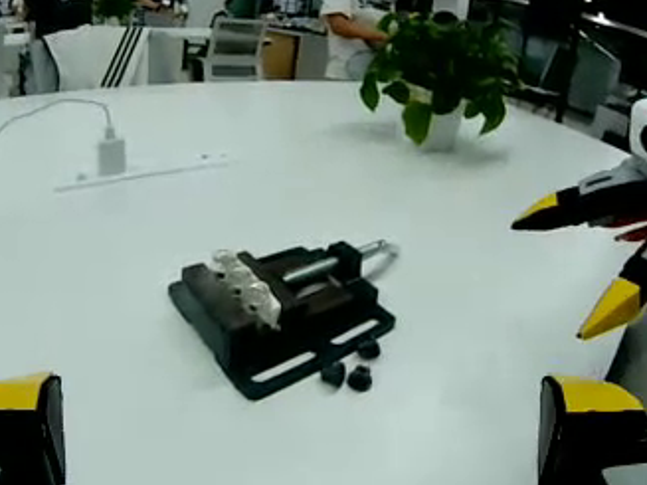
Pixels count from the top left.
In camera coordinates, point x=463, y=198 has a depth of 64.4 centimeters.
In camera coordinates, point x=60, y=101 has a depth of 80.4 centimeters.
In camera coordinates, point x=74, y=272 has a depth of 33.4 centimeters.
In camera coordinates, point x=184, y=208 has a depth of 47.4 centimeters.
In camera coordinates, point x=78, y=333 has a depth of 27.5 centimeters.
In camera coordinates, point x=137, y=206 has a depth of 45.8 centimeters.
